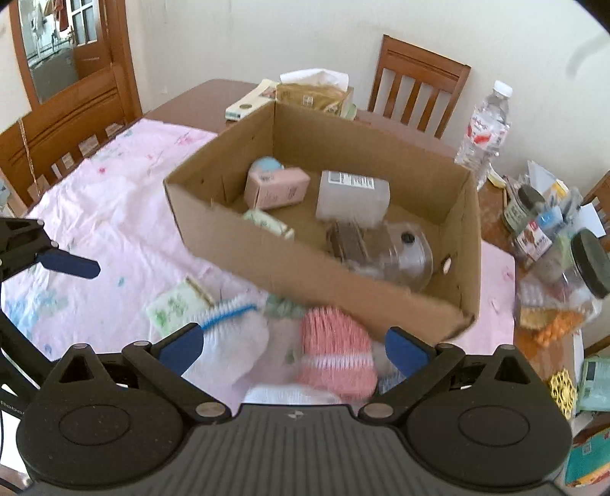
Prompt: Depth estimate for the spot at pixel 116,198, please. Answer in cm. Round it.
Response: Roughly 36 centimeters.

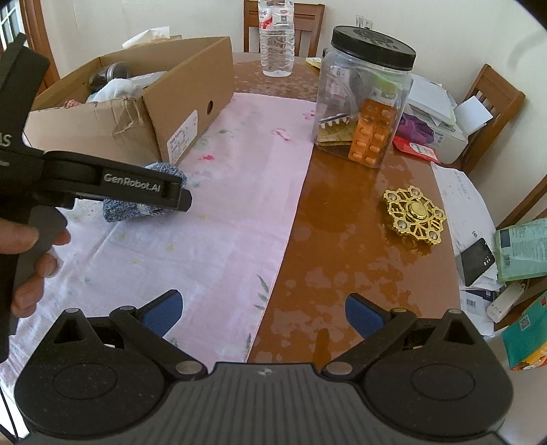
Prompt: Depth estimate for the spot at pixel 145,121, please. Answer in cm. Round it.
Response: Roughly 19 centimeters.

